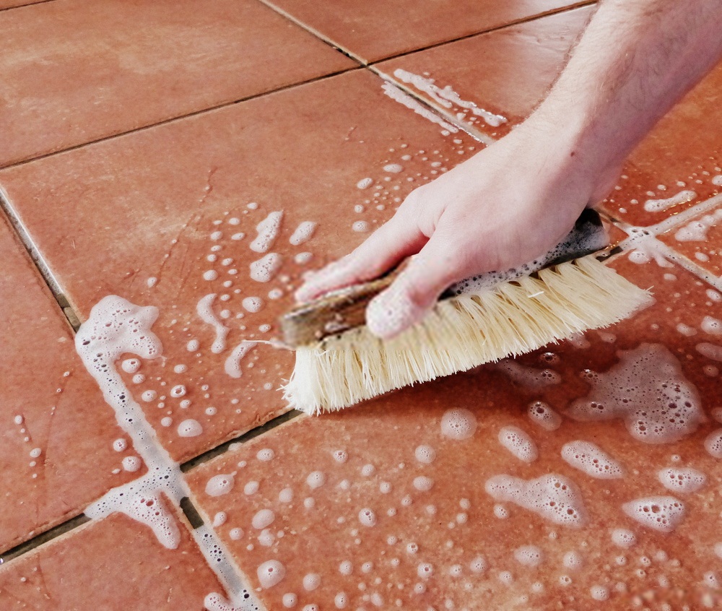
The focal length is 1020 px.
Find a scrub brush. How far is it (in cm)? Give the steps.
Pixel: (456, 324)
Edge pixels: (283, 388), (624, 278)
Span in pixels = √((624 − 283)² + (388 − 278)²) = 358 px
Physical span ≈ 19.6 cm
Distance = focal length × physical span ÷ span in pixels = 1020 × 19.6 ÷ 358 = 55.8 cm
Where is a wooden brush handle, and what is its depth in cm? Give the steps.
Pixel: (360, 295)
Edge pixels: (282, 329), (603, 228)
Span in pixels = √((603 − 282)² + (329 − 228)²) = 337 px
Physical span ≈ 17.4 cm
Distance = focal length × physical span ÷ span in pixels = 1020 × 17.4 ÷ 337 = 52.7 cm
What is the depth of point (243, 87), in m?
0.829
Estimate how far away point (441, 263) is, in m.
0.538
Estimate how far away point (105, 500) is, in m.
0.524
